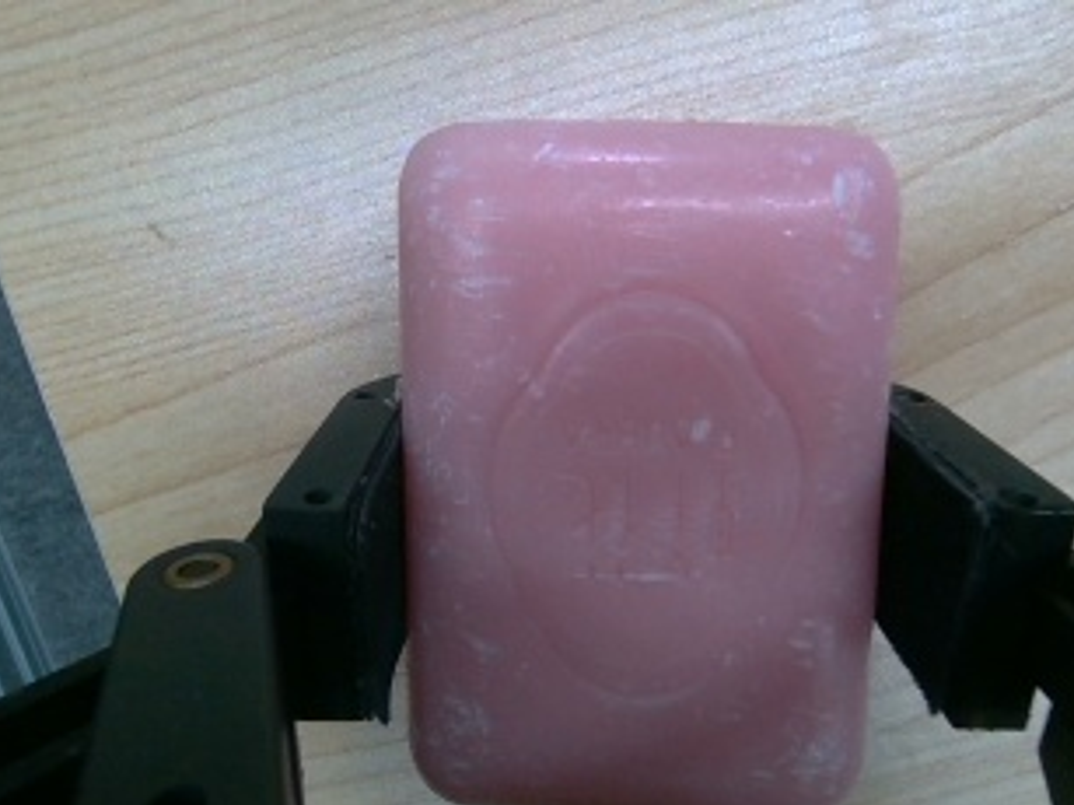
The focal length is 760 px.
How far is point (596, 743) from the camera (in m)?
0.077
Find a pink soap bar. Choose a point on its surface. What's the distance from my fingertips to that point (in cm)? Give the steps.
Where the fingertips would meet: pixel (621, 433), depth ≈ 11.2 cm
Pink soap bar: pixel (652, 264), depth ≈ 7.0 cm
Forward = object depth - fingertip depth = 7.0 - 11.2 = -4.2 cm
Right of the fingertips ≈ -0.1 cm
Down from the fingertips ≈ -1.6 cm
Distance = sqrt(forward^2 + right^2 + down^2) = sqrt((-4.2)^2 + (-0.1)^2 + (-1.6)^2) = 4.5 cm
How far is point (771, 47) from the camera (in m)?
0.101
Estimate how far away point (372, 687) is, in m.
0.074
